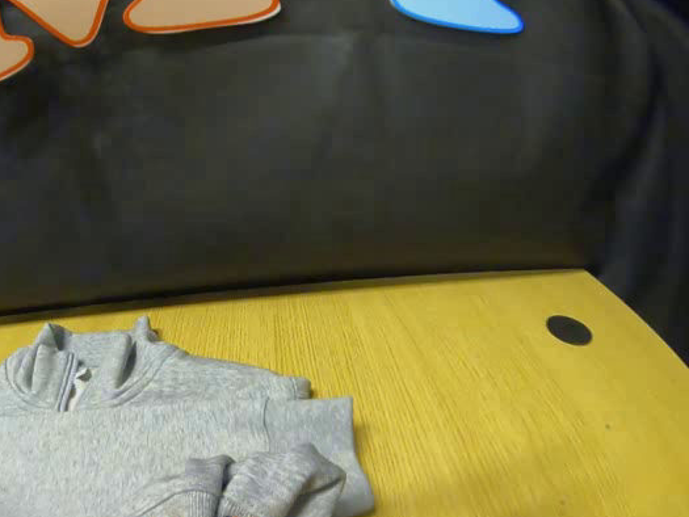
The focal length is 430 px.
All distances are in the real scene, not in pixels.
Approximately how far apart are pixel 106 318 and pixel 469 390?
370 millimetres

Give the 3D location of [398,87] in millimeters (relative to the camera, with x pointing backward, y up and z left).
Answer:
(-420, 209, -71)

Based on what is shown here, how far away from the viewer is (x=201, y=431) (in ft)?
0.783

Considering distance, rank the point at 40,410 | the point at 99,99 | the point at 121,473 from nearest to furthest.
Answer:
the point at 121,473 < the point at 40,410 < the point at 99,99

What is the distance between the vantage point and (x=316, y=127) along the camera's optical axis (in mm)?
411

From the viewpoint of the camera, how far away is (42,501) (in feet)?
0.546

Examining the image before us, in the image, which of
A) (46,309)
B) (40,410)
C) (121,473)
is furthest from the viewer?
(46,309)

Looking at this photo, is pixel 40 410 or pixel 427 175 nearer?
pixel 40 410

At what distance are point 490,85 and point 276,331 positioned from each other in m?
0.409

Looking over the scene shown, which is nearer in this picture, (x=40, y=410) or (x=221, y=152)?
(x=40, y=410)

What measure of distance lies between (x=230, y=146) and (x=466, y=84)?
282 millimetres

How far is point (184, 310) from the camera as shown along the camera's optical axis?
0.417 m

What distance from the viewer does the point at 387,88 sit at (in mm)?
418

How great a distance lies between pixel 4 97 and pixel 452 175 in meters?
0.478

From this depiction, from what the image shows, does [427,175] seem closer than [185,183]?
No

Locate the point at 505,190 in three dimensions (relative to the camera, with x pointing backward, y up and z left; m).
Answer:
(-0.485, 0.100, -0.201)

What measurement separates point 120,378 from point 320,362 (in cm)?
16.9

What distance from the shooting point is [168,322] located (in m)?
0.394

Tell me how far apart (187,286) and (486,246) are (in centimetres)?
35.6

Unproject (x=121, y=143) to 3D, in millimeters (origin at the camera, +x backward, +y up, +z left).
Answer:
(-361, 140, 204)

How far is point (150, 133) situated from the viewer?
1.205ft

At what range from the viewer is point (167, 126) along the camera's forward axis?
1.217 feet

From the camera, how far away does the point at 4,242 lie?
0.349 meters
